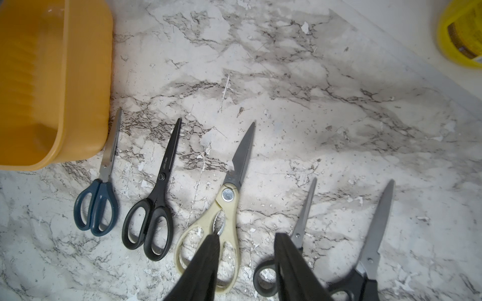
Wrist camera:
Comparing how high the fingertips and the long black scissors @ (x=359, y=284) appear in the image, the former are higher.
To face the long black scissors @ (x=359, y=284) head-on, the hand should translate 0.121 m to the right and 0.108 m down.
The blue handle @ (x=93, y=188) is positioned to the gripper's left.
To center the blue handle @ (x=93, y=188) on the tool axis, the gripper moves 0.212 m to the left and 0.065 m down.
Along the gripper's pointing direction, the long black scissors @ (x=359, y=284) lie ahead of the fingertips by 0.037 m.
